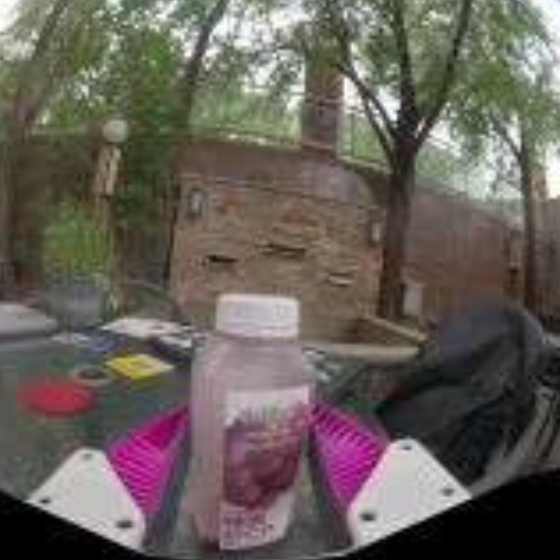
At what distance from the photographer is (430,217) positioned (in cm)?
405.5

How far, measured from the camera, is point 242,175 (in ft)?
10.801

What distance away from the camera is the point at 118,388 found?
34.7 centimetres

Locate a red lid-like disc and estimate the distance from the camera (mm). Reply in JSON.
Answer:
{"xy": [58, 398], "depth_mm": 269}

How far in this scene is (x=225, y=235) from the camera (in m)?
3.306

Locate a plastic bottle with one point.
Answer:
(256,423)

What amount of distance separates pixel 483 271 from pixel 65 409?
574.4 centimetres

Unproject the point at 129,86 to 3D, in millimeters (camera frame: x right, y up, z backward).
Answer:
(-1484, 2018, -2445)

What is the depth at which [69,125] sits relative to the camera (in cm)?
232.7

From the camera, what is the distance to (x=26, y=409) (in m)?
0.221

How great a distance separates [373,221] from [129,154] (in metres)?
2.972

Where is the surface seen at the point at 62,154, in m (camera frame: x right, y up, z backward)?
(-2.171, 1.313, -2.373)

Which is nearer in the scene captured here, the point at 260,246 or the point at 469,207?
the point at 260,246

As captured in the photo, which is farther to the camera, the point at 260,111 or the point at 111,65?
the point at 260,111

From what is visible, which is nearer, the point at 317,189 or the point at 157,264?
the point at 157,264

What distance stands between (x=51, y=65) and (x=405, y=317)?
551.9cm

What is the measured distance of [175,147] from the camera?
8.985 ft

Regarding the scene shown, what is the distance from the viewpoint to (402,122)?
350.1 centimetres

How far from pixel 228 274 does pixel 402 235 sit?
2.299 metres
